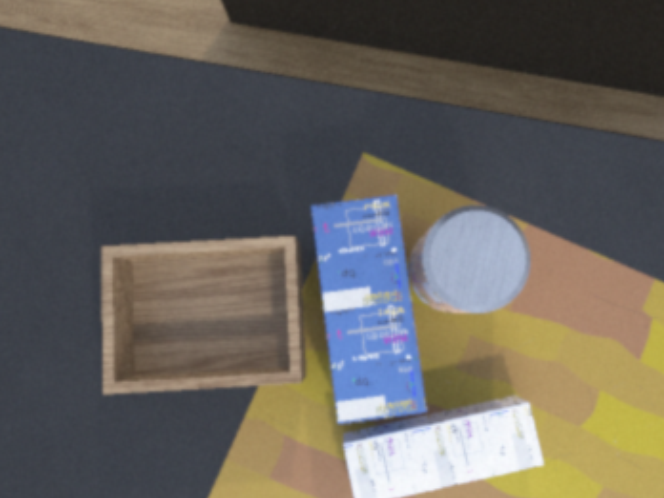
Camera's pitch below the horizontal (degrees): 85
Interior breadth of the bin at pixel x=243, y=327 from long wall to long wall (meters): 0.086
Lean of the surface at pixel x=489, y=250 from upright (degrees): 90
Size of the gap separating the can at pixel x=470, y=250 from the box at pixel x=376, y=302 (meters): 0.007
